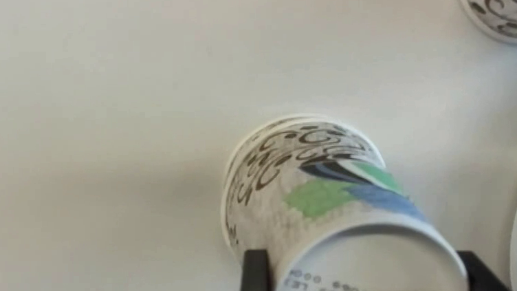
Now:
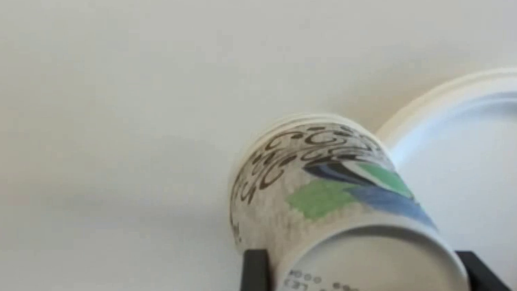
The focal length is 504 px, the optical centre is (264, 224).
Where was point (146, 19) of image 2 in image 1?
[271, 61]
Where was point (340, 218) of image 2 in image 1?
moved
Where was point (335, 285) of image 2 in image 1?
moved
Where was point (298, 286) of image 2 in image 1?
moved
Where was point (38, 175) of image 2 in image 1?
[176, 252]
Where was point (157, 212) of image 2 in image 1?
hidden
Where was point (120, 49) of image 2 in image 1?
[247, 99]
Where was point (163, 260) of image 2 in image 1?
out of view
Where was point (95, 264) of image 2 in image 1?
out of view
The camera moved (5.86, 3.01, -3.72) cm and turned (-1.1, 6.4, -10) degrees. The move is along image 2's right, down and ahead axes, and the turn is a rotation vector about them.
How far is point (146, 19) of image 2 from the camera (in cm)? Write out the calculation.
Match in image 1: (271, 61)
Lens distortion: small
Without the rotation = (271, 61) rotated by (1.1, -6.4, 10) degrees = (244, 49)
Shift in x = 244 - 146 = 98 px
Pixels from centre = 244 - 264 = -20 px
Depth = (focal length * move right - pixels from centre * move ahead) / shift = (504 * 5.86 - (-20) * (-3.72)) / 98 = (2953.44 - 74.4) / 98 = 2879.04 / 98 = 29.4 cm
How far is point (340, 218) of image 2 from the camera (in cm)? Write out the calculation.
Match in image 1: it moved, so can't triangulate
Depth ~ 14.4 cm
